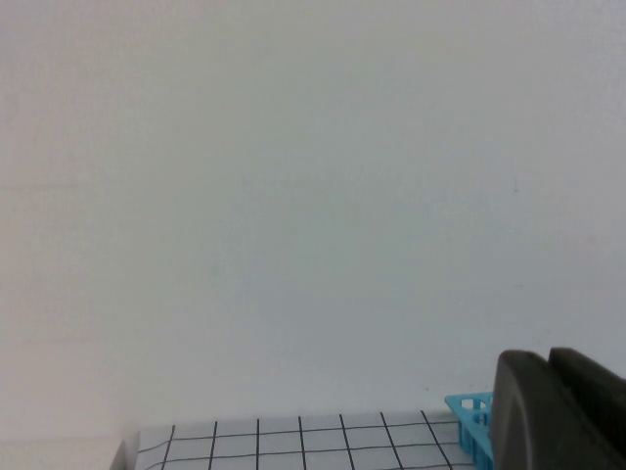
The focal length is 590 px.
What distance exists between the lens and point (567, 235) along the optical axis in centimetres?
65.9

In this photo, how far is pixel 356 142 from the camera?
612 mm

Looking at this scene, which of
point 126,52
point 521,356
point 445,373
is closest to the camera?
point 521,356

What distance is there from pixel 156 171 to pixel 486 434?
0.407 meters

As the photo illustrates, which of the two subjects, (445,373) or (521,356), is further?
(445,373)

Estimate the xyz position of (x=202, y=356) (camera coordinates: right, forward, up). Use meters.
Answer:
(-0.122, 0.646, -0.126)

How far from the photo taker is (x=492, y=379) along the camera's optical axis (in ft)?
2.258

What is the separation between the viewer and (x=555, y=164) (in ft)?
2.098

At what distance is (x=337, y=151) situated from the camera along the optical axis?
612 mm

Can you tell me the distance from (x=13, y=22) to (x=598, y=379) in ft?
1.981

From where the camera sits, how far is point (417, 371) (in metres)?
0.677

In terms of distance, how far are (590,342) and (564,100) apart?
27.7cm

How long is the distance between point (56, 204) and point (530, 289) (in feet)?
1.676

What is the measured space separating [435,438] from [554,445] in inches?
23.29

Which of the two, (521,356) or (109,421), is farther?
(109,421)

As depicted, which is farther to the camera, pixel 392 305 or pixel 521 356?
pixel 392 305

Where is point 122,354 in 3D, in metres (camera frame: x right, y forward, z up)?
(-0.204, 0.636, -0.121)

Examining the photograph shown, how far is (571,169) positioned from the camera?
64.3 centimetres

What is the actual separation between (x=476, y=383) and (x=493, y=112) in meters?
0.305

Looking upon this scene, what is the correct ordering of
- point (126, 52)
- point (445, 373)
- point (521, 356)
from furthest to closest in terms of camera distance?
point (445, 373)
point (126, 52)
point (521, 356)

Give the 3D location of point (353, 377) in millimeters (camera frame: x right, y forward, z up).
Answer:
(43, 670, -154)

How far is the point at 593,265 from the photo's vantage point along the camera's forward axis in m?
0.670

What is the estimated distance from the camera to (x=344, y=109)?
60.3 cm
